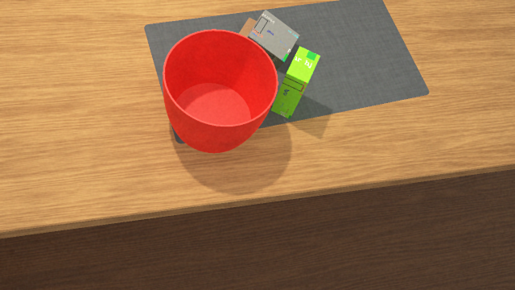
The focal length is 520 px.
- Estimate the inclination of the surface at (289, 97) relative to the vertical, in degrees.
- ~0 deg
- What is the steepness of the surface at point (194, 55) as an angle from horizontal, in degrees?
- ~84 deg
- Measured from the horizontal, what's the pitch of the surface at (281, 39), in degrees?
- ~14 deg
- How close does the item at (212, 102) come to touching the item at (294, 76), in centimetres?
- ~1.8 centimeters
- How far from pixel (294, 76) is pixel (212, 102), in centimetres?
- ~15.0 centimeters
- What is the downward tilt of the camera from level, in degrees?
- ~61 deg
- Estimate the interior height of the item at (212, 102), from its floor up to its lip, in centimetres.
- ~11.4 centimeters
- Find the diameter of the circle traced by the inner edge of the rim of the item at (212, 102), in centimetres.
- ~15.5 centimeters
